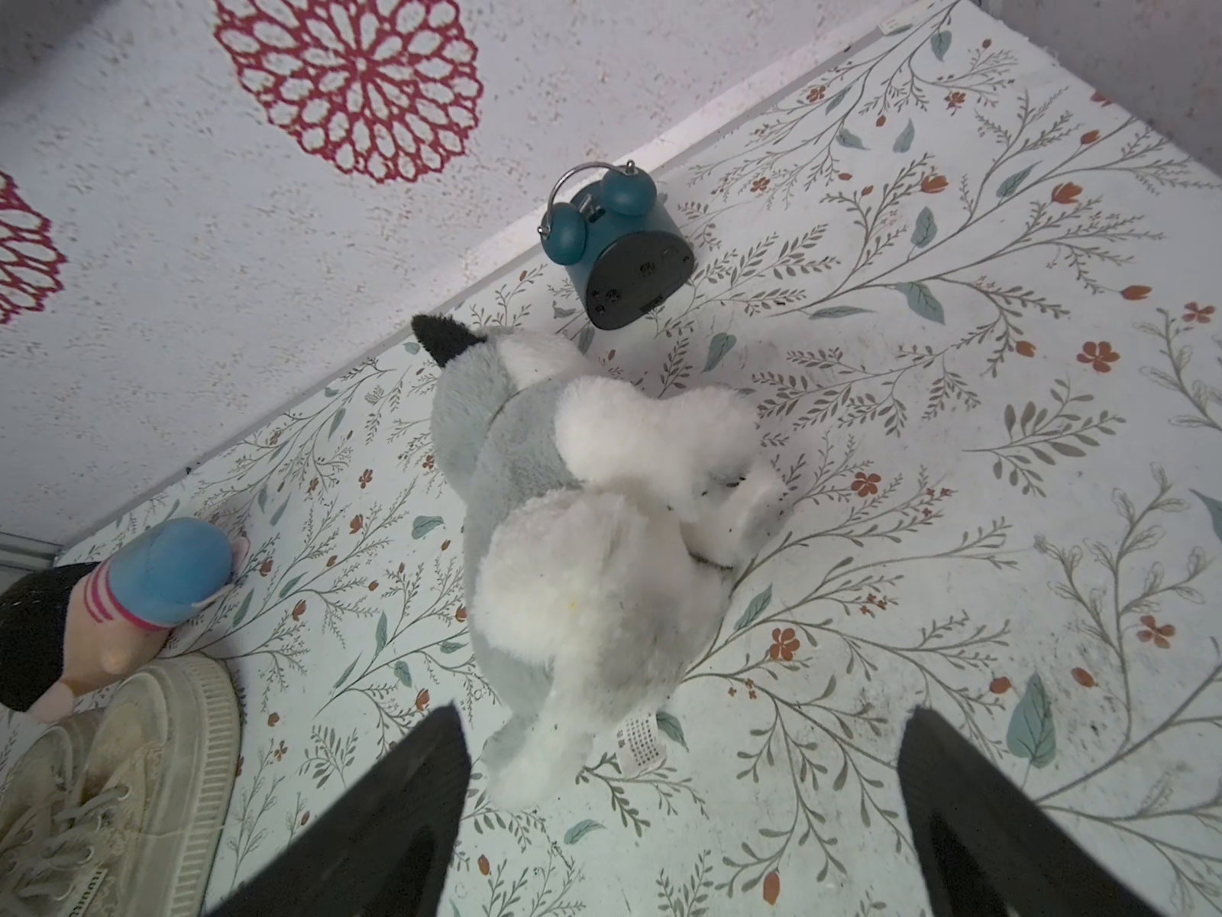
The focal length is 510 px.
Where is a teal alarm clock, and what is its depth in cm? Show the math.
Position in the image: (611, 237)
Edge pixels: (564, 266), (664, 209)
Apparent size = sqrt((664 - 564)**2 + (266 - 209)**2) = 115 px
Physical size ~ 7.6 cm
Depth = focal length * physical size / apparent size = 510 * 7.6 / 115 = 33.7 cm
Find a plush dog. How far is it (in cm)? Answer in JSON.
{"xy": [672, 498], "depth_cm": 20.5}
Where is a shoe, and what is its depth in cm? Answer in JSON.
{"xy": [122, 861], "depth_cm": 37.5}
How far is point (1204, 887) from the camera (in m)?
0.177
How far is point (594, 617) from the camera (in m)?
0.187
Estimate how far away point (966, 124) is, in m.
0.349
